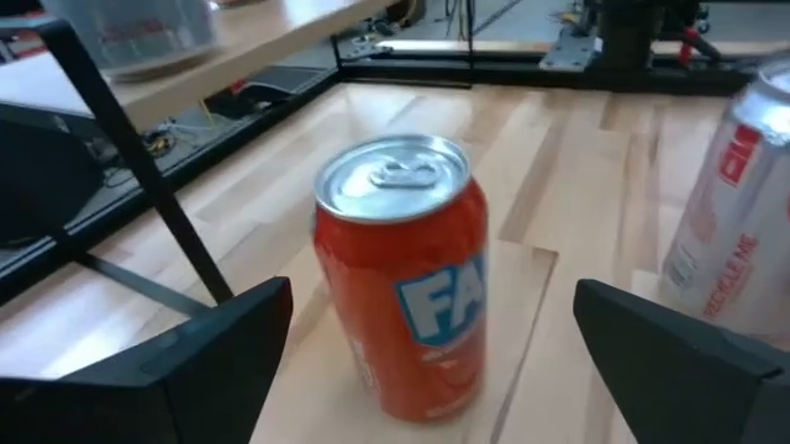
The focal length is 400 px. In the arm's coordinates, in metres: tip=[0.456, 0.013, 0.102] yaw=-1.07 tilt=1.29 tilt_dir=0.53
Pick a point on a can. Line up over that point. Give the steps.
Can: pixel (401, 278)
Spot straight below the gripper: below the image
Offset right in the image ≈ -0.010 m
Offset up in the image ≈ 0.013 m
Image right, in the arm's axes = (cos(yaw), sin(yaw)) = (cos(-1.07), sin(-1.07)) = (0.480, -0.877)
Image up, in the arm's axes = (-sin(yaw), cos(yaw)) = (0.877, 0.480)
Move = offset right × image right + offset up × image up = -0.010 × (0.480, -0.877) + 0.013 × (0.877, 0.480) = (0.007, 0.015) m
Goal = tip + move = (0.456, 0.013) + (0.007, 0.015) = (0.463, 0.028) m
Distance to move = √(0.007² + 0.015²) = 0.017 m
Already lined up (within 0.02 m)? 0.017 < 0.02, so yes
